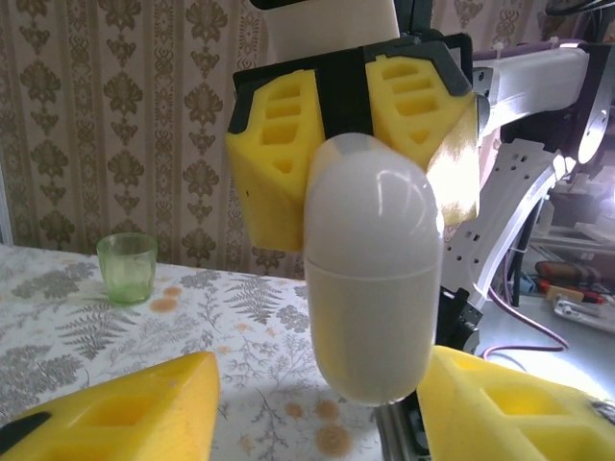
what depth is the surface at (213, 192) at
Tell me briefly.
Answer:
71.2 centimetres or so.
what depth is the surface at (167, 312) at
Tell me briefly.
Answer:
56.3 centimetres or so.
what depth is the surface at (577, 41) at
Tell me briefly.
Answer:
37.1 centimetres or so.
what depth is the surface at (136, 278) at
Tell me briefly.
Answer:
54.9 centimetres or so.
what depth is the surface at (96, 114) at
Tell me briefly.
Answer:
66.3 centimetres or so.
